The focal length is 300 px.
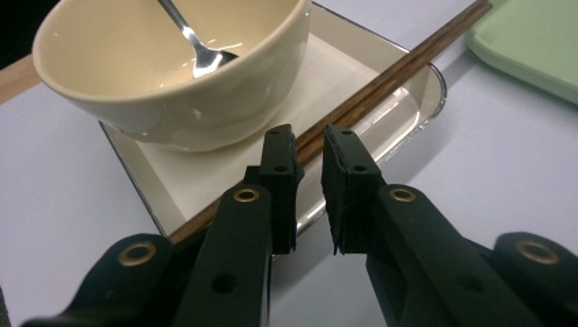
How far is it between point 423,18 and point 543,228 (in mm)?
149

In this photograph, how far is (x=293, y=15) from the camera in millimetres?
106

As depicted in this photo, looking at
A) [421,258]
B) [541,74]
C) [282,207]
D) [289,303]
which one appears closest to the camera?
[421,258]

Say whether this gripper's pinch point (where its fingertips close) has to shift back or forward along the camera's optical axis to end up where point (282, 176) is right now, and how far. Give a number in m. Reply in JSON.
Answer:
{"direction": "back", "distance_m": 0.027}

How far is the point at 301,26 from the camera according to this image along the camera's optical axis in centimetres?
11.7

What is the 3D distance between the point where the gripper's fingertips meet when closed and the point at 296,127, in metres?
0.06

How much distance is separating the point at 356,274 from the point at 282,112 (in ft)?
0.31

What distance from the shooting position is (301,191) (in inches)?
5.61

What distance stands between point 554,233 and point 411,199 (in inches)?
3.54

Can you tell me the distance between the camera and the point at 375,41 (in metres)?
0.17

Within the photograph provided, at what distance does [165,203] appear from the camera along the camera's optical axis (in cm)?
14.9

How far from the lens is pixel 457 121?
0.497ft

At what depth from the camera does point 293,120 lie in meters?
0.17

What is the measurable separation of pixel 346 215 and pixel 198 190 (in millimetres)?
93

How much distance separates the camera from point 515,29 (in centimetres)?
17.7

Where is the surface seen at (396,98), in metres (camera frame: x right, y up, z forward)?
(0.059, 0.036, 0.164)

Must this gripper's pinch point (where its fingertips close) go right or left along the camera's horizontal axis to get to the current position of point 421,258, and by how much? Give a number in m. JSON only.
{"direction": "right", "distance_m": 0.020}

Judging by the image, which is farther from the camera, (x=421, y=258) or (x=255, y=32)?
(x=255, y=32)

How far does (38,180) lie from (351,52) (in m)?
0.21

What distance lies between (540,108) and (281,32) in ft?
0.45

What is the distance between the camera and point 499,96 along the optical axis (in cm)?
15.6

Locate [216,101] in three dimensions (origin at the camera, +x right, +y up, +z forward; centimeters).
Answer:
(-2.7, 2.3, 10.9)

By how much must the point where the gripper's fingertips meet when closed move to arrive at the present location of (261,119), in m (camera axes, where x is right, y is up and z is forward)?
(-0.018, 0.017, 0.034)

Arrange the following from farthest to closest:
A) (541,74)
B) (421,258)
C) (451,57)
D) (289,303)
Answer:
(451,57)
(541,74)
(289,303)
(421,258)

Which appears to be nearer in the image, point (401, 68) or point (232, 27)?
point (401, 68)

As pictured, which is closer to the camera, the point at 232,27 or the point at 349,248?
the point at 349,248

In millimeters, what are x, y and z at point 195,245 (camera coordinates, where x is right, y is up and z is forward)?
(-22, -19, 68)
